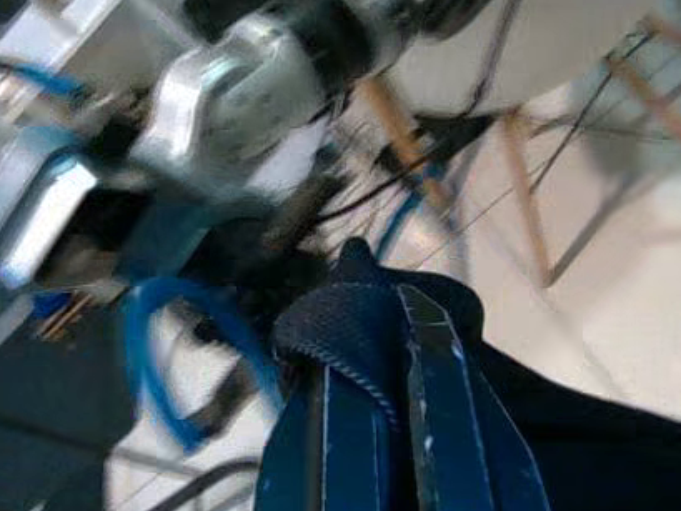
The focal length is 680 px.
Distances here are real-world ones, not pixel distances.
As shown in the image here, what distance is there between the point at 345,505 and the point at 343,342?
0.071ft

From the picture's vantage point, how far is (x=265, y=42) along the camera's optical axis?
308 mm

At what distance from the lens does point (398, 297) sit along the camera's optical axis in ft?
0.32

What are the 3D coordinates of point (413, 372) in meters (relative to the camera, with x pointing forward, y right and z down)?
(0.080, 0.009, 0.014)

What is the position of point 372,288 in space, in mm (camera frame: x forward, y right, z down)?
(96, 4, 5)

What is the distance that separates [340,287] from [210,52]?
239 millimetres

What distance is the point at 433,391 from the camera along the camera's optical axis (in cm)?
7.6

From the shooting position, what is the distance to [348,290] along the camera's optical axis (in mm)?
95

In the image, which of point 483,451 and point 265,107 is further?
point 265,107

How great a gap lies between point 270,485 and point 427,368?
2.2 centimetres

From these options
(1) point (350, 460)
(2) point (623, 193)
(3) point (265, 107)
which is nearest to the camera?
(1) point (350, 460)

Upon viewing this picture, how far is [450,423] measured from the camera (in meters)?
0.07

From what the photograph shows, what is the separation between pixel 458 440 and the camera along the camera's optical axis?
0.07m

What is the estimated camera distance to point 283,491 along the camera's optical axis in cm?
6.9

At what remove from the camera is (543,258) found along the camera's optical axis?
1058mm

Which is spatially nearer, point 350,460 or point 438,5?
point 350,460
